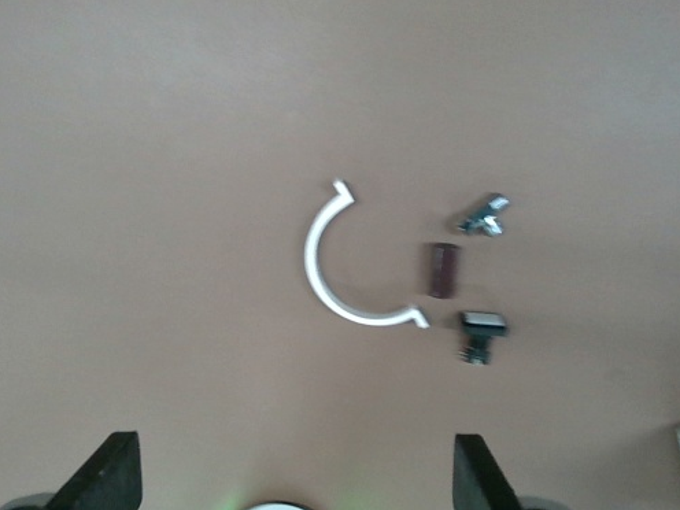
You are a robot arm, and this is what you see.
Q1. Of the two, the surface at (337, 502) and the surface at (117, 33), which is closest to the camera?
a) the surface at (337, 502)
b) the surface at (117, 33)
A1. b) the surface at (117, 33)

Q2. camera to the surface at (310, 140) distance pls
a) 60.6cm
b) 120.8cm
A2. a) 60.6cm

Q3. How far off is the surface at (543, 248) from the surface at (158, 374)?
a) 20.1cm
b) 50.2cm
c) 31.8cm
d) 12.8cm
A3. b) 50.2cm

Q4. Camera distance of the surface at (158, 374)?
a) 35.3cm
b) 9.6cm
c) 18.4cm
d) 67.8cm
A4. d) 67.8cm

Q5. What depth would a depth sensor at the camera report for the surface at (654, 390)?
a) 65.4cm
b) 115.2cm
c) 37.2cm
d) 202.9cm
A5. a) 65.4cm

Q6. If I'm looking through this camera, how far away is the surface at (543, 248)?
a) 125.8cm
b) 30.7cm
c) 62.2cm
d) 15.2cm
A6. c) 62.2cm

